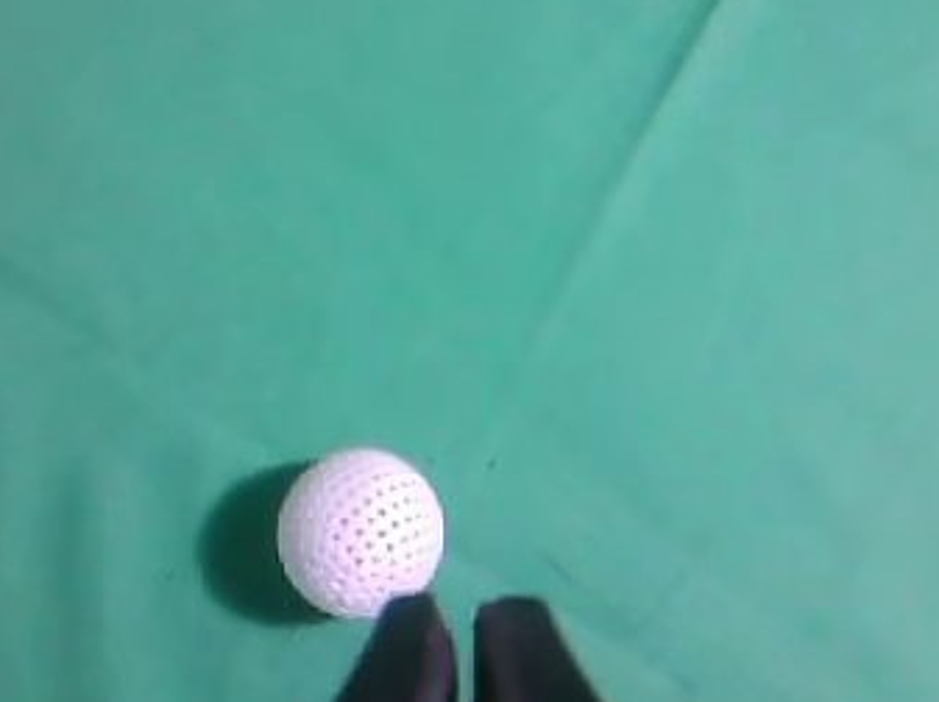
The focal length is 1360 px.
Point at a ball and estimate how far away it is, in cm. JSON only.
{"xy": [363, 527], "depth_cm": 32.9}
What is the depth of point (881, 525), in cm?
37.1
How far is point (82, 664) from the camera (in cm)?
36.1
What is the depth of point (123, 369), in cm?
37.5
